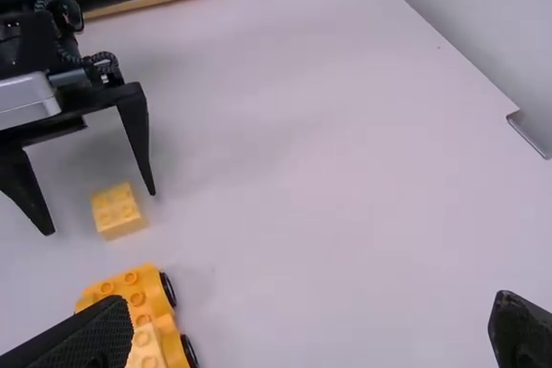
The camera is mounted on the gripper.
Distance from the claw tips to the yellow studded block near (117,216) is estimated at 24.4 cm.
